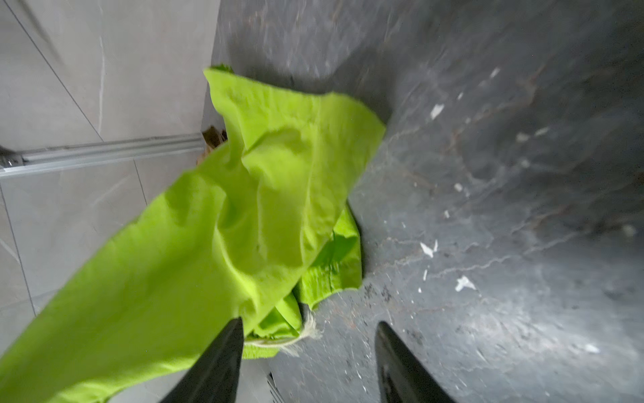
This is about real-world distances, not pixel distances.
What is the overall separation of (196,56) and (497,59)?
0.460 metres

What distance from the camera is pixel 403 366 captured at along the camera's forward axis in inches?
2.63

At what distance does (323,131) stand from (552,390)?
16.4 cm

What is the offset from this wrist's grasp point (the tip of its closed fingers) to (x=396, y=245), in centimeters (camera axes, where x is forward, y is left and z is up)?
(6.5, -6.3, 2.1)

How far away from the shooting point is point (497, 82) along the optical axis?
0.094 m

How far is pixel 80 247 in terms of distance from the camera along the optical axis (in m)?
0.546

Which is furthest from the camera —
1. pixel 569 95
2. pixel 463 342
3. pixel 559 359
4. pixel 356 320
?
pixel 356 320

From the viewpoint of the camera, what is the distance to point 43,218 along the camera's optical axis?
0.523 meters

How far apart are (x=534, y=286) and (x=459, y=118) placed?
0.259ft

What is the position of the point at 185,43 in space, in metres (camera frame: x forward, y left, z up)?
(0.373, 0.204, 0.245)

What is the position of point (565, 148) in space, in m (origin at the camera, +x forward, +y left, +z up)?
(0.084, -0.095, 0.018)

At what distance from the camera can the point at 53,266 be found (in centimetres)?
51.9

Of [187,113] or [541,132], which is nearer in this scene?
[541,132]

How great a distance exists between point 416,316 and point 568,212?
0.106m

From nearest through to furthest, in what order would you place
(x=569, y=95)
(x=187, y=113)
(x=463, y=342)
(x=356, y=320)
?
1. (x=569, y=95)
2. (x=463, y=342)
3. (x=356, y=320)
4. (x=187, y=113)

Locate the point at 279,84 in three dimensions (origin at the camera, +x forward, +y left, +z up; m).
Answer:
(0.233, 0.030, 0.112)

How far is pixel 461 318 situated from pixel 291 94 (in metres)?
0.190

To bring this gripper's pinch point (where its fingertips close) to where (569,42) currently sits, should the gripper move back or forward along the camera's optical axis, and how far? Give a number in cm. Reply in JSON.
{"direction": "back", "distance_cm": 1.7}

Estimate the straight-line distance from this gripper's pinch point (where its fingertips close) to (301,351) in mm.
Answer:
341

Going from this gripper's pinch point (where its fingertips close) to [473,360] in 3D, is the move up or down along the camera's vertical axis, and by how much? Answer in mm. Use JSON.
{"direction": "down", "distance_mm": 38}

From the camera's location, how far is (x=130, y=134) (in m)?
0.578

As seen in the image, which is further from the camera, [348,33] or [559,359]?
[348,33]

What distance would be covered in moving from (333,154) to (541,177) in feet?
0.298

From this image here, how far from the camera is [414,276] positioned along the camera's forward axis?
15.3 cm

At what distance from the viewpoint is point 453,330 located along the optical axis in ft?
0.457

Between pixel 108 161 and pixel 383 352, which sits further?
pixel 108 161

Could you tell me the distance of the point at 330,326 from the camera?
27.1 cm
